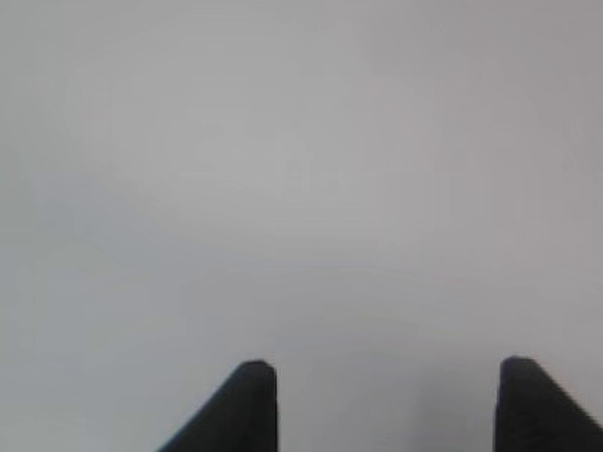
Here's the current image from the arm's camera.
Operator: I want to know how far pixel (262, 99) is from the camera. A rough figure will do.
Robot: 30cm
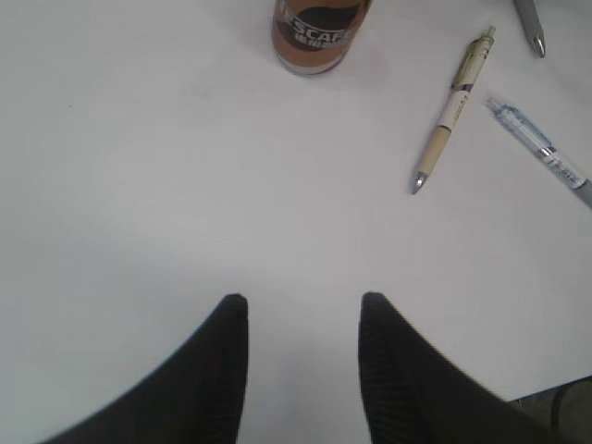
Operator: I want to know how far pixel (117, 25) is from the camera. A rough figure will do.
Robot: 32cm
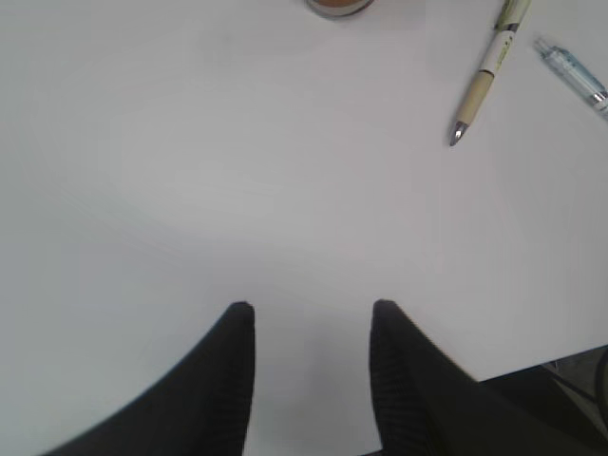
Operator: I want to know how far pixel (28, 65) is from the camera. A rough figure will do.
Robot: 30cm
